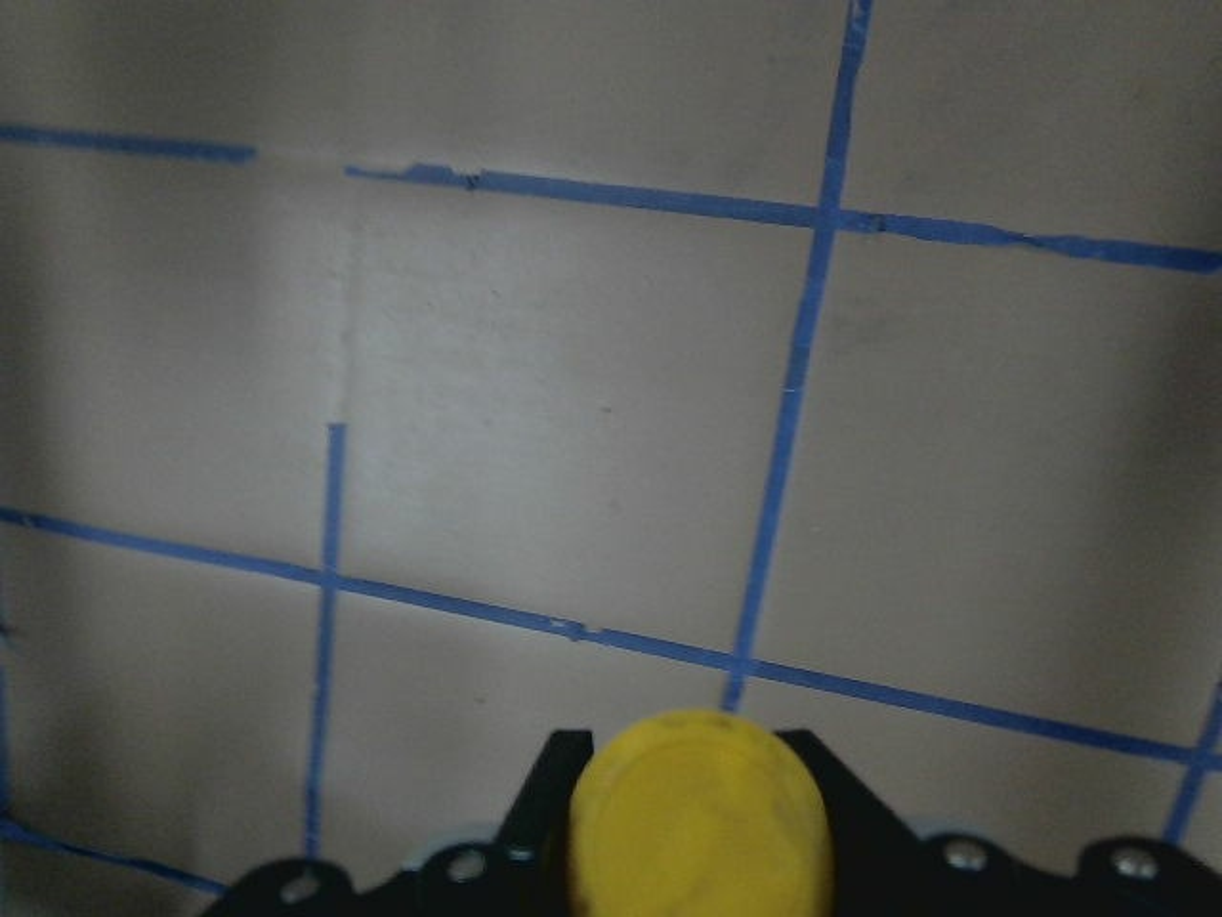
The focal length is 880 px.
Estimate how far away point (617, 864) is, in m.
0.123
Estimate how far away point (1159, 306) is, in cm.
40.6
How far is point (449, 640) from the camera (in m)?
0.521
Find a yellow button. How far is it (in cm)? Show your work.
Pixel: (697, 816)
Edges: (571, 813), (823, 813)
Span in the image = 823 − 571 = 252 px
Physical span ≈ 3.7 cm
Distance = focal length × physical span ÷ span in the image = 880 × 3.7 ÷ 252 = 12.9 cm
